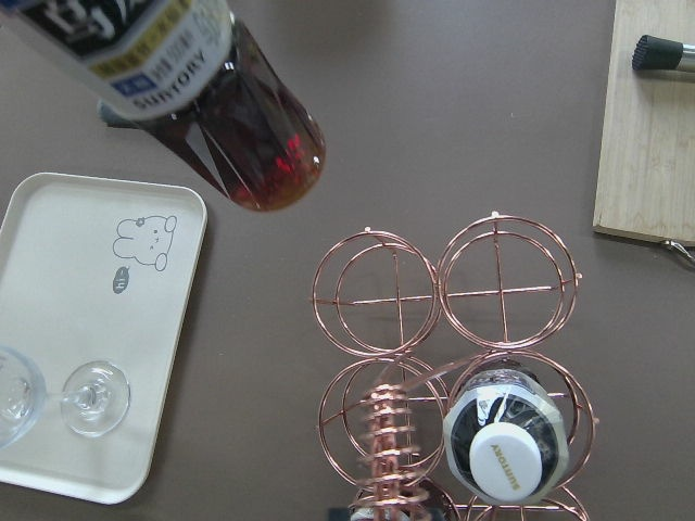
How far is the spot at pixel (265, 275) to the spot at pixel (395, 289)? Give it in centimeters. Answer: 12.9cm.
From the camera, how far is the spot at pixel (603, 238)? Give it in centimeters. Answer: 47.6cm.
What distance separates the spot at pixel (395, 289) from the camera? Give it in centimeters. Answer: 48.4cm.
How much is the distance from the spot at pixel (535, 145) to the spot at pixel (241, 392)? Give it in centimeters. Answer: 37.5cm.
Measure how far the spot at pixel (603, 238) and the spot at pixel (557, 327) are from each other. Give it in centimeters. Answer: 9.9cm.
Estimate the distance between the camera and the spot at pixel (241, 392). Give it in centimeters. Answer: 47.4cm.
